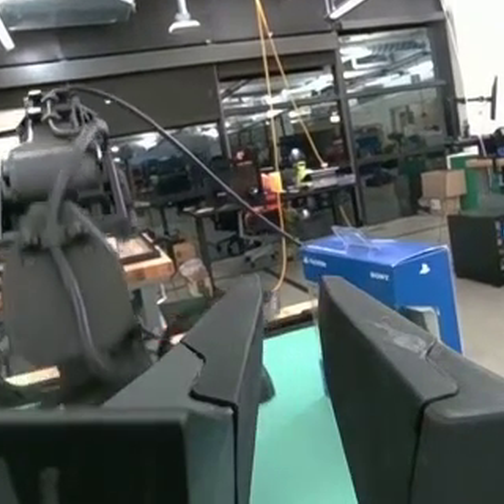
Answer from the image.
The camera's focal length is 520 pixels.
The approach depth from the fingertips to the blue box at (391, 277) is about 30.8 cm.
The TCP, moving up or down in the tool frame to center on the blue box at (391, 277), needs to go 15.2 cm down.
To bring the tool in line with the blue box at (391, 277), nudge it right.
